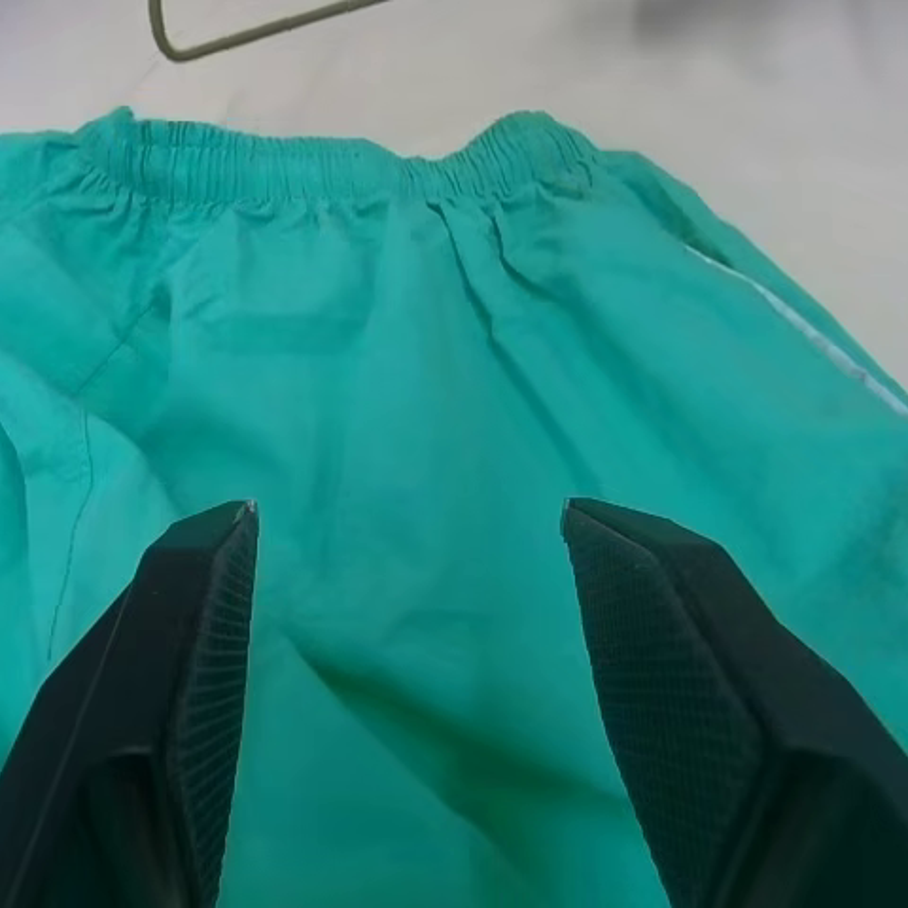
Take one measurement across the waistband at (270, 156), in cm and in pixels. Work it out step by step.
Actual size ≈ 16.2 cm
Edge pixels: (89, 155), (592, 160)
Size in the image = √((592 − 89)² + (160 − 155)²) = 503 px
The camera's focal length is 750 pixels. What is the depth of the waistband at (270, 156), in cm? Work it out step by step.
Depth = focal length × actual size / size in the image = 750 × 16.2 / 503 = 24.2 cm
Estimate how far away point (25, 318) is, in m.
0.21
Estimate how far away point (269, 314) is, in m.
0.21
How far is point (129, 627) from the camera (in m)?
0.07
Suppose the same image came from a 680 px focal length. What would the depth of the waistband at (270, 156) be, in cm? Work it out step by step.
Depth = focal length × actual size / size in the image = 680 × 16.2 / 503 = 21.9 cm
